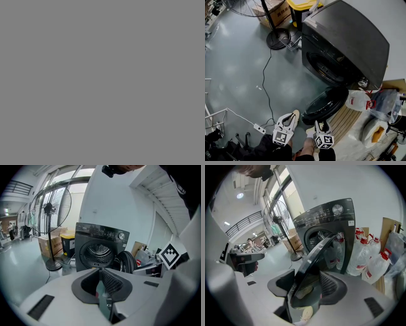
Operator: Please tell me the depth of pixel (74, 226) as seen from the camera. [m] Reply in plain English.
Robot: Pixel (74, 226) appears at a camera distance of 1.49 meters.
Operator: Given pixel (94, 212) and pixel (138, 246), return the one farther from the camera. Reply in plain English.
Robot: Checking pixel (94, 212) against pixel (138, 246), the farther from the camera turns out to be pixel (138, 246).
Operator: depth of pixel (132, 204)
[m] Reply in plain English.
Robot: In camera coordinates, pixel (132, 204) has a depth of 0.97 meters.
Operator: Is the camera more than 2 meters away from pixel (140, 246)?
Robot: No
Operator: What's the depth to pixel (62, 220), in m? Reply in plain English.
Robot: The camera sees pixel (62, 220) at a depth of 1.41 meters.
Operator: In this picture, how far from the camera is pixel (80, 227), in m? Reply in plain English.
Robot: From where the picture was taken, pixel (80, 227) is about 0.46 meters away.
